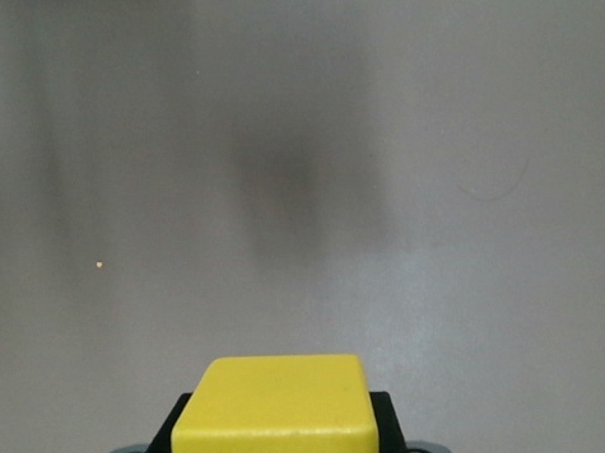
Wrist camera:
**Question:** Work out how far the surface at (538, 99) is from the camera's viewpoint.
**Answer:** 0.360 m.

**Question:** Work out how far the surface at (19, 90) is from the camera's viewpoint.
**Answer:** 0.398 m.

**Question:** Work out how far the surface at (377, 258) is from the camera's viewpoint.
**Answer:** 0.376 m.

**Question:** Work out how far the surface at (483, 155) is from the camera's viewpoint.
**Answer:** 0.366 m.

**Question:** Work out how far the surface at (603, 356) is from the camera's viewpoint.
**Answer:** 0.361 m.

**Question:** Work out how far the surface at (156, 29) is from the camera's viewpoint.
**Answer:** 0.386 m.

